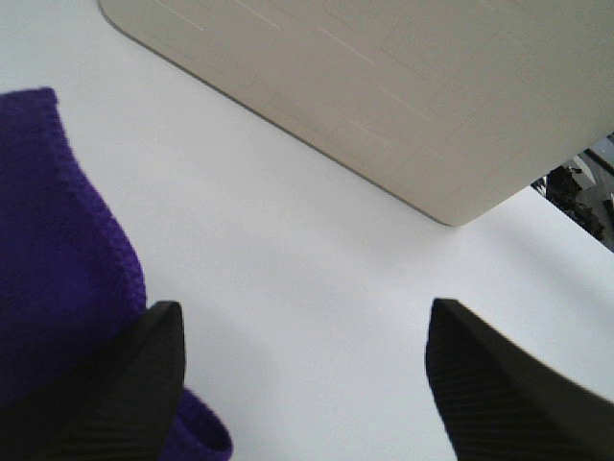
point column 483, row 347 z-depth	9 cm
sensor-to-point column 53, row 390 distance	8 cm
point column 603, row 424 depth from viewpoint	7 cm
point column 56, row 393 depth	8 cm
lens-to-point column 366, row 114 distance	30 cm
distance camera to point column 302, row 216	30 cm
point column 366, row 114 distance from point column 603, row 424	25 cm
